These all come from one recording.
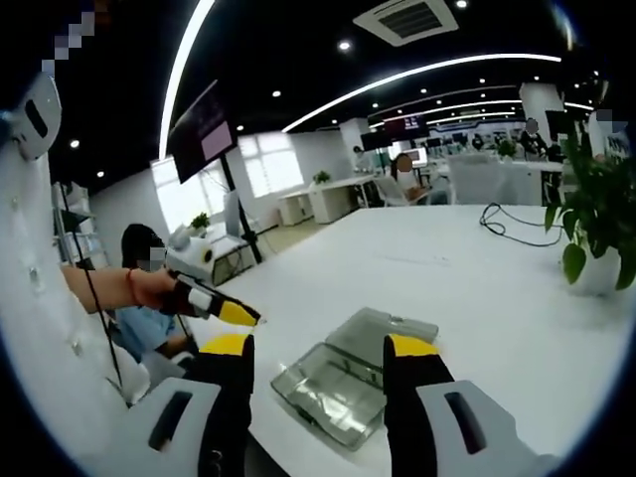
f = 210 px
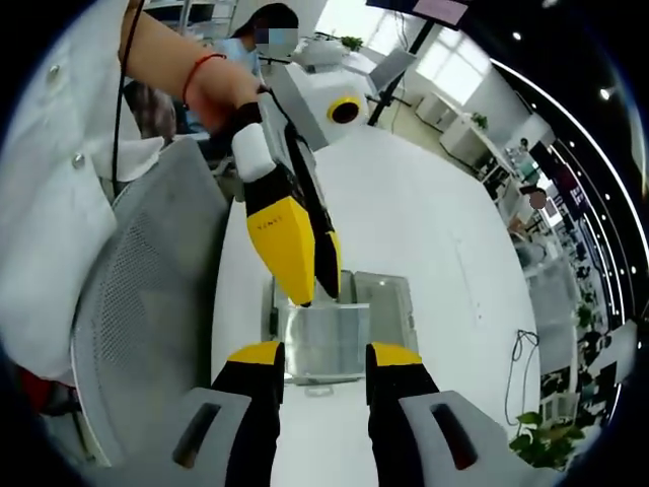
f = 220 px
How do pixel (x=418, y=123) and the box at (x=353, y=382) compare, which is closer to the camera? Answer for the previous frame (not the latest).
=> the box at (x=353, y=382)
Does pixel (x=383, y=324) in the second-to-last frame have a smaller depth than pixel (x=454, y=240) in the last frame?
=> yes
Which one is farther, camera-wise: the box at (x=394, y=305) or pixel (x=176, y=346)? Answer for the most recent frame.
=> the box at (x=394, y=305)
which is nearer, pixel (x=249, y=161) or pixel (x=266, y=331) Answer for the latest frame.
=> pixel (x=249, y=161)
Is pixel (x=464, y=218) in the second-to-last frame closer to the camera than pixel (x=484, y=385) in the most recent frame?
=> no
